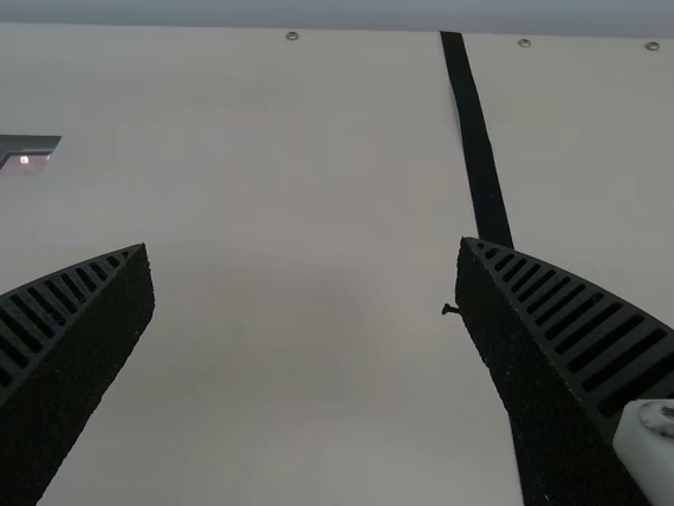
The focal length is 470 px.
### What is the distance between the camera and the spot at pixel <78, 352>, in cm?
It's 8.7cm away.

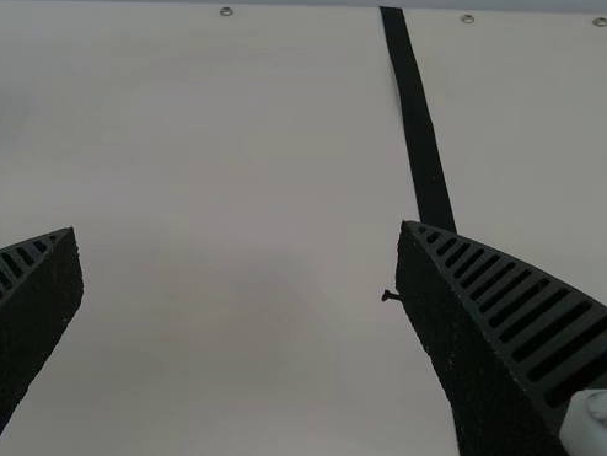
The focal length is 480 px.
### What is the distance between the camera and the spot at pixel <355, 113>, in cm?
It's 41.9cm away.

